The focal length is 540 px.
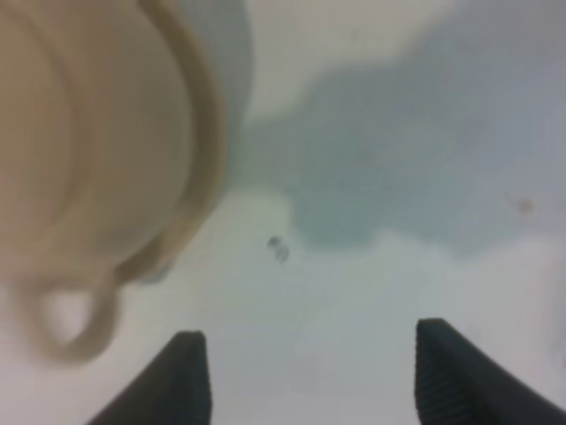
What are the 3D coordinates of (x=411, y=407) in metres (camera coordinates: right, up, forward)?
(0.045, -0.070, 0.195)

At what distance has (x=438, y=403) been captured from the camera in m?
0.10

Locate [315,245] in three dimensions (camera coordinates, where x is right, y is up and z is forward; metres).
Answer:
(0.010, -0.011, 0.182)

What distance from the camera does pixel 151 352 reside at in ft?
0.62

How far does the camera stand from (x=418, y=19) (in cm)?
16.5

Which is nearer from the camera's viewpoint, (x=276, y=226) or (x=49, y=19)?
(x=49, y=19)

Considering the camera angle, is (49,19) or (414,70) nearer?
(49,19)

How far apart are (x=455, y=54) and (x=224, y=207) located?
8.7cm

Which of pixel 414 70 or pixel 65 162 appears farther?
pixel 414 70

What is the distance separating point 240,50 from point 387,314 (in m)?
0.10

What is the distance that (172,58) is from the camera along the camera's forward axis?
158 millimetres

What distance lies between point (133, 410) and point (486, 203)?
13.5 centimetres

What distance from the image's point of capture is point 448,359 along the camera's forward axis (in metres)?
0.10

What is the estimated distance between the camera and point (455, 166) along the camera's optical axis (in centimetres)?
17.7

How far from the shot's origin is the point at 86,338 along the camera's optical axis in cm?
18.6

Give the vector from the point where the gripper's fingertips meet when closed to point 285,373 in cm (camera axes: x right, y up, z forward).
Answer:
(-0.2, -2.7, 7.2)

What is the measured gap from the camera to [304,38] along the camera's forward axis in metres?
0.17

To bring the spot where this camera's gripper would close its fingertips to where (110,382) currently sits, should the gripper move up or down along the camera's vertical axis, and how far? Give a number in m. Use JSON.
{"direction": "down", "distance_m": 0.030}

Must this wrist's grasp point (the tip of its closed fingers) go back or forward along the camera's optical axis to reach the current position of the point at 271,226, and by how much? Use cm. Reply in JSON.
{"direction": "forward", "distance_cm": 5.9}

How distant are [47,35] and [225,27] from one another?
64mm

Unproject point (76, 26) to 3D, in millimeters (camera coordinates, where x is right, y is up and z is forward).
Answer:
(-44, 40, 115)

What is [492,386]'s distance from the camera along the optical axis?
0.284 ft

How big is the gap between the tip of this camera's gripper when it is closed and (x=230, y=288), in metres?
0.07

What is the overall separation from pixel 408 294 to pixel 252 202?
0.06 metres

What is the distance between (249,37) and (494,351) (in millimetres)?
135
